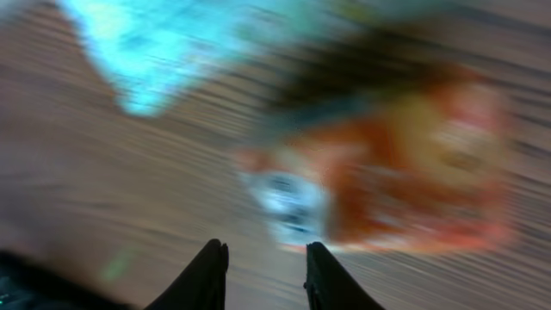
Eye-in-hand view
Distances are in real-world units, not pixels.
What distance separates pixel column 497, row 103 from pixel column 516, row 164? ~2.4 centimeters
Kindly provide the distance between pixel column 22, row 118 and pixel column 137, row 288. ~19.6 centimeters
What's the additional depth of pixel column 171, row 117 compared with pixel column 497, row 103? ~5.0 centimeters
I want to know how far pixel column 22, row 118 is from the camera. ~18.1 centimeters
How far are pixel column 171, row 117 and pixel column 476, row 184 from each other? ~12.3 centimeters
